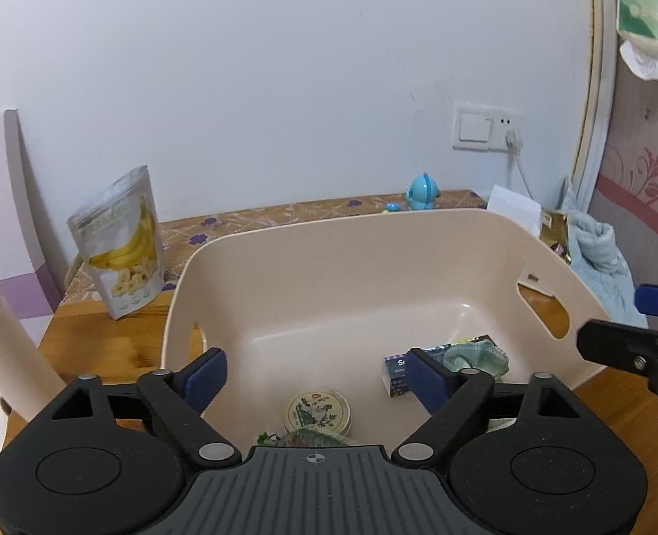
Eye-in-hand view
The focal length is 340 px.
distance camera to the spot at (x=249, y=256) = 0.284 m.
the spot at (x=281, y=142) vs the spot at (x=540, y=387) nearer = The spot at (x=540, y=387).
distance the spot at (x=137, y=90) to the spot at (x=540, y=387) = 0.575 m.
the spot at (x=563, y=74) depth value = 0.514 m.
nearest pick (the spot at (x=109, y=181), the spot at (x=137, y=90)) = The spot at (x=137, y=90).
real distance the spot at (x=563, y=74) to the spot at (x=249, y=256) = 0.749 m.
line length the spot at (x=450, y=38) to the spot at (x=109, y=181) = 0.634 m.
